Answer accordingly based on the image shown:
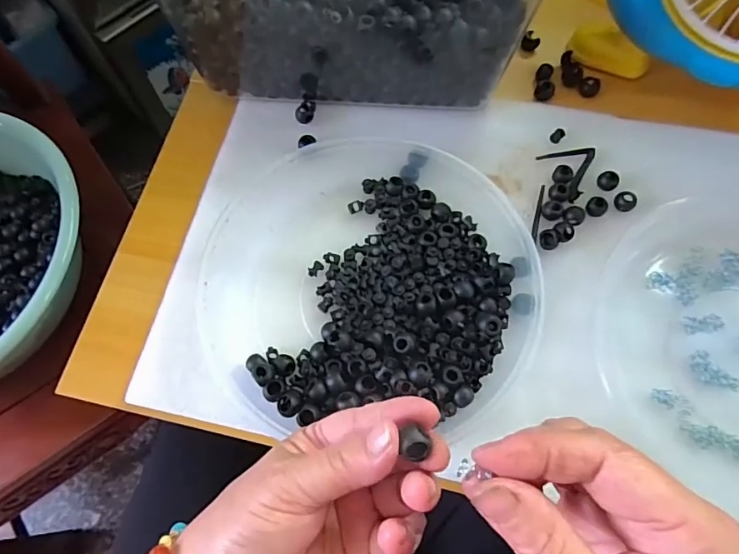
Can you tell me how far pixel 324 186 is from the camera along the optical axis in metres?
0.397

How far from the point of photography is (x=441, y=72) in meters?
0.402

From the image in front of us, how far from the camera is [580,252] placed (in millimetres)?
378

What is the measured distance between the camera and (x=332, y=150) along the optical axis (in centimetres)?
40.9

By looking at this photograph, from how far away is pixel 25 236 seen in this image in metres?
0.456

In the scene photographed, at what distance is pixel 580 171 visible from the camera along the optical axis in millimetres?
408

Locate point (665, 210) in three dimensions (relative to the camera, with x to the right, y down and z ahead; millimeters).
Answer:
(233, -53, 389)

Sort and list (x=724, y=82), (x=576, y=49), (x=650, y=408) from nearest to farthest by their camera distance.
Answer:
(x=650, y=408), (x=724, y=82), (x=576, y=49)

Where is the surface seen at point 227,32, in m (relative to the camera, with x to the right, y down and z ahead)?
(-0.113, -0.194, 0.375)

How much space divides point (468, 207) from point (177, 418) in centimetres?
26.8

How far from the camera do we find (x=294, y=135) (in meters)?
0.416

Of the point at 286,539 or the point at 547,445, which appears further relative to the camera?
the point at 286,539

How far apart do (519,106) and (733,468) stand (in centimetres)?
31.8

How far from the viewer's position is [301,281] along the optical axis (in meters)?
0.363

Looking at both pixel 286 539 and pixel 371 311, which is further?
pixel 371 311

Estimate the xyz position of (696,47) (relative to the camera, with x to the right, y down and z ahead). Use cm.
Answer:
(27.6, -19.4, 41.7)

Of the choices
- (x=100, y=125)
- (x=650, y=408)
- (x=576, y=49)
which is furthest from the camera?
(x=100, y=125)

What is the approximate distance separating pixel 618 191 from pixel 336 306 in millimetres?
248

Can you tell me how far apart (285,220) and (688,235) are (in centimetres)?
31.4

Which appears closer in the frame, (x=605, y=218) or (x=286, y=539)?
(x=286, y=539)

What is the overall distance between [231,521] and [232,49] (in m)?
0.352

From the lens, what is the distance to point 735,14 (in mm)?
390

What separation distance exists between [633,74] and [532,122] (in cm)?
12.3
